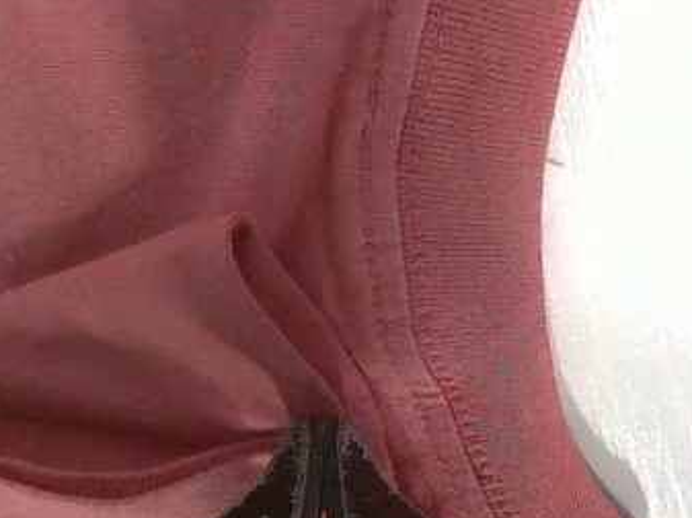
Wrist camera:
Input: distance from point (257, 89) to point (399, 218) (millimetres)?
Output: 31 mm.
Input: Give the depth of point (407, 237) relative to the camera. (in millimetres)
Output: 132 mm.
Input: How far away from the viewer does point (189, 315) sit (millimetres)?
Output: 139 mm.
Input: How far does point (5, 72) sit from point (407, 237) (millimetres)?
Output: 75 mm.
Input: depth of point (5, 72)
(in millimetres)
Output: 140 mm.
